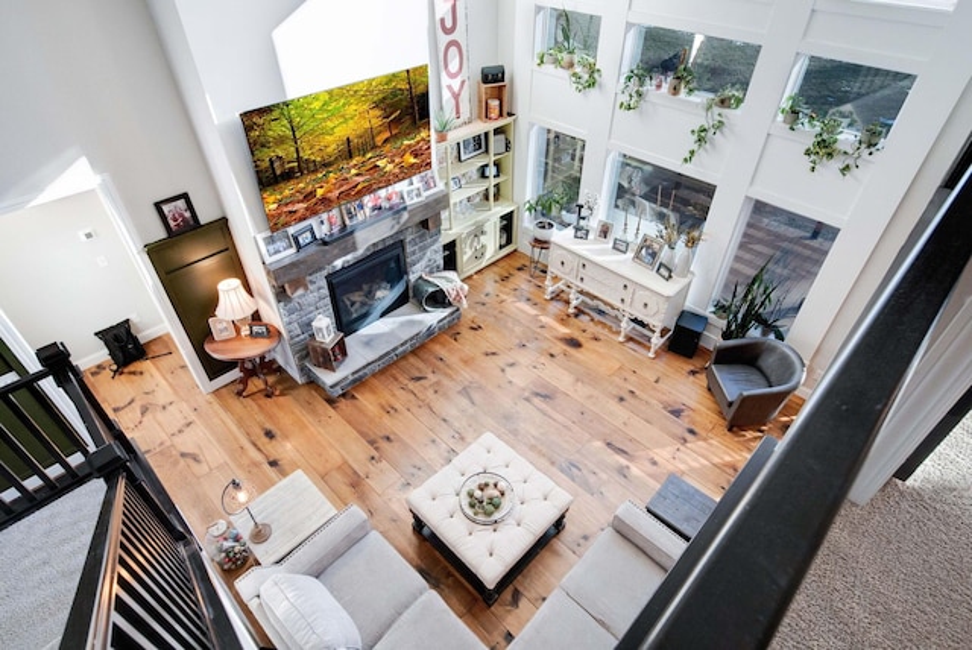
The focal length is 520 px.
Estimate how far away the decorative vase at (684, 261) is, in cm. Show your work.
Edges: (686, 246), (681, 277)
Actual span ~ 29.8 cm
Apparent span = sqrt((686 - 681)**2 + (277 - 246)**2) = 31 px
Depth = focal length * actual span / apparent span = 520 * 29.8 / 31 = 499.9 cm
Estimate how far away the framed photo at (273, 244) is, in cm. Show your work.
Edges: (259, 251), (292, 239)
Actual span ~ 28.3 cm
Apparent span = sqrt((292 - 259)**2 + (251 - 239)**2) = 35 px
Depth = focal length * actual span / apparent span = 520 * 28.3 / 35 = 420.5 cm
